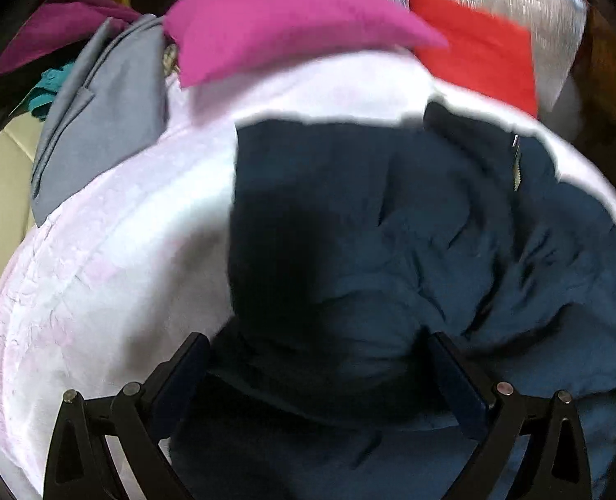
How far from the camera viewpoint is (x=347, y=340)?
0.342 ft

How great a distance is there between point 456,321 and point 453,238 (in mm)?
45

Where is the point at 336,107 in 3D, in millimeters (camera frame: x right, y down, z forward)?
(33, -175, 274)

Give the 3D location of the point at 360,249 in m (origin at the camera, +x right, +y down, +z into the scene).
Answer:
(0.025, 0.000, 0.119)

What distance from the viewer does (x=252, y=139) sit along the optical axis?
0.558 feet

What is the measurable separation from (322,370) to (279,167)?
120mm

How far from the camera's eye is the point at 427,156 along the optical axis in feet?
0.608

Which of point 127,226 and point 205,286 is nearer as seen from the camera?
point 205,286

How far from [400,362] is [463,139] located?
0.219 m

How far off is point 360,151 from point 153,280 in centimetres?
17.6

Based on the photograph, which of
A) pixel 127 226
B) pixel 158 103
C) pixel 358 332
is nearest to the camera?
pixel 358 332

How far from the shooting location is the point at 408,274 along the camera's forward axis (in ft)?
0.379

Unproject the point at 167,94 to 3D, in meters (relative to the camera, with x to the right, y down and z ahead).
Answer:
(-0.200, -0.223, 0.271)

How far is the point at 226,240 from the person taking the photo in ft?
0.581

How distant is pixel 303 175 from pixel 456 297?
0.110 metres

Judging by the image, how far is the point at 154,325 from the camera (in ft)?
0.466

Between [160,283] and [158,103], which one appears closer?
[160,283]

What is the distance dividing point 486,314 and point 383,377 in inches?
2.47

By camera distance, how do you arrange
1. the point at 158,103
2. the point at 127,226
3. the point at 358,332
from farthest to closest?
the point at 158,103 → the point at 127,226 → the point at 358,332

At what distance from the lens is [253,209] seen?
0.141m

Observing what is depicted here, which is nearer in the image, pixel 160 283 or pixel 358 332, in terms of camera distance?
pixel 358 332

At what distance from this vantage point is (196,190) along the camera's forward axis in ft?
0.709

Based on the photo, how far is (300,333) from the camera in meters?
0.108
